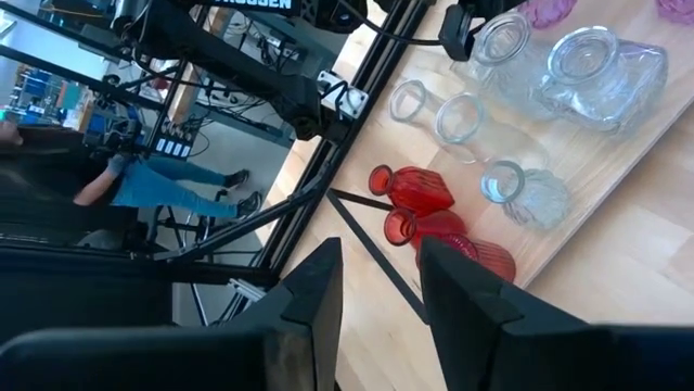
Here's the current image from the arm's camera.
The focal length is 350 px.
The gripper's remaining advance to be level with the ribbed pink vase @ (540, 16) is 36.4 cm.
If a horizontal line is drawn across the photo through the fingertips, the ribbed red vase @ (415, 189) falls above it.
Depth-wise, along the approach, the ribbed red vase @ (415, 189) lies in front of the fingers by 30.2 cm.
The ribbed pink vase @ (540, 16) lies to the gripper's right.
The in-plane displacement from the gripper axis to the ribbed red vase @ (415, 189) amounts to 7.3 cm to the right and 8.7 cm down.
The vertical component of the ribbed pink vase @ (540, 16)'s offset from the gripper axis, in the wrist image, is 10.7 cm up.
